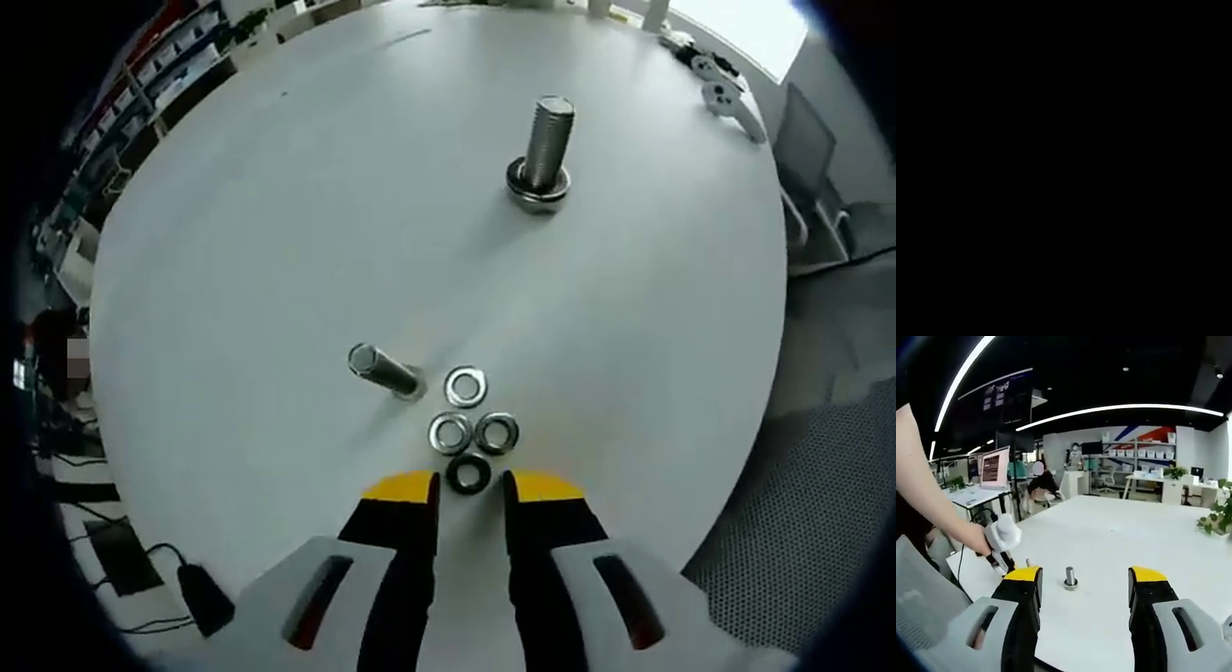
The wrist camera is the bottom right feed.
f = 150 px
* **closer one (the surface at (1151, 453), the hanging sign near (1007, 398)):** The hanging sign near (1007, 398).
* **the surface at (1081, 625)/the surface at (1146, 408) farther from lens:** The surface at (1146, 408).
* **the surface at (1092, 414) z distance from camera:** 16 feet.
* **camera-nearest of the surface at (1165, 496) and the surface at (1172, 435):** The surface at (1165, 496).
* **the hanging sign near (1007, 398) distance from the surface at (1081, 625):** 3 feet.
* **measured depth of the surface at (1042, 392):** 8 feet.
